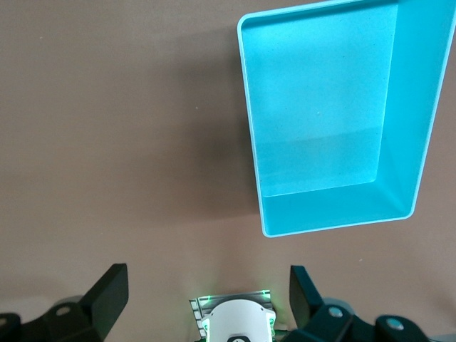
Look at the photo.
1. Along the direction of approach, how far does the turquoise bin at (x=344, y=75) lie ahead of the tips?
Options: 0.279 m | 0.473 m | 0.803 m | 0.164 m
0.279 m
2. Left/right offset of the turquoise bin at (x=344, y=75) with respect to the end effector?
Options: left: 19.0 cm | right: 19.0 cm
right: 19.0 cm
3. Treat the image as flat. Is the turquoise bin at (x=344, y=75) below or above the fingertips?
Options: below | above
above
